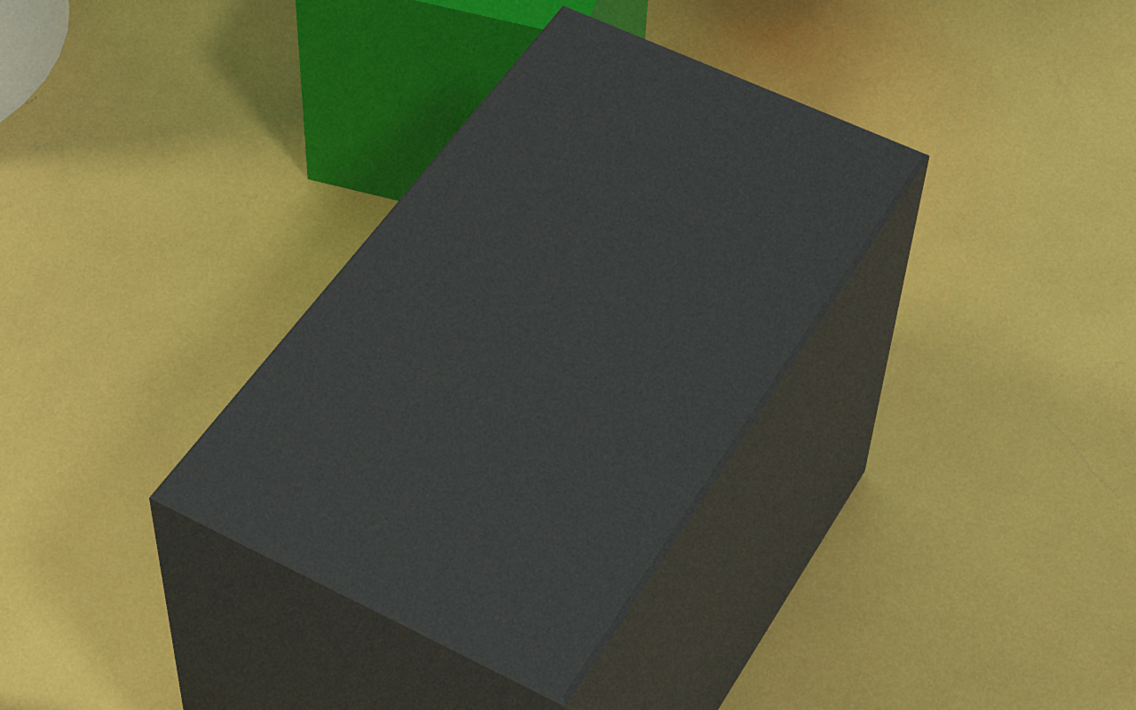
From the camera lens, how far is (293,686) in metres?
0.376

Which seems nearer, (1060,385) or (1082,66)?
(1060,385)

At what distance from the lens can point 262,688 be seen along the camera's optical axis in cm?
38.2

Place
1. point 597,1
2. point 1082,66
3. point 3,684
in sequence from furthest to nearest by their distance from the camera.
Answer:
1. point 1082,66
2. point 597,1
3. point 3,684

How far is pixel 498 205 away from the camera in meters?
0.395

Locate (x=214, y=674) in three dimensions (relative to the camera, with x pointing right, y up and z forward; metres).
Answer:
(-0.054, -0.049, 0.387)

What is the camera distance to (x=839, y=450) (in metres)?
0.439

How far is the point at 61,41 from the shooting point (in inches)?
21.10

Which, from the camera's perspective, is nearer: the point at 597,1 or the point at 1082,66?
the point at 597,1

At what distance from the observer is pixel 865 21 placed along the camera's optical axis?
1.805ft

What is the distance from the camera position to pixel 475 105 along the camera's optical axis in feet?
1.589

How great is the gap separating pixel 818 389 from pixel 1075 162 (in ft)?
0.480

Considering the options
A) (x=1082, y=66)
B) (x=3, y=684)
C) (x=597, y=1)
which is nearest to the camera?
(x=3, y=684)

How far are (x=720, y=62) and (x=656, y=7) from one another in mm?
21

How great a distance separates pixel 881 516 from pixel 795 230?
0.090m

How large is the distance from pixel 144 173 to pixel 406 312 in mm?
151

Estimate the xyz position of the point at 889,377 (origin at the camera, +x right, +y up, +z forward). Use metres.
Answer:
(0.062, -0.004, 0.487)

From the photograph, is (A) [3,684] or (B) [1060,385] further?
(B) [1060,385]

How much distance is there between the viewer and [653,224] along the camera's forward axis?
0.393m

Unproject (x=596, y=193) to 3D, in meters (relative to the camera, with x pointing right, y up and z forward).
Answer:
(0.005, 0.025, 0.397)

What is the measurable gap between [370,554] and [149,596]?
10.9 centimetres

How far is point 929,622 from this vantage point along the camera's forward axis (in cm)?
45.1

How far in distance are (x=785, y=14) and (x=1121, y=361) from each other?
0.114m
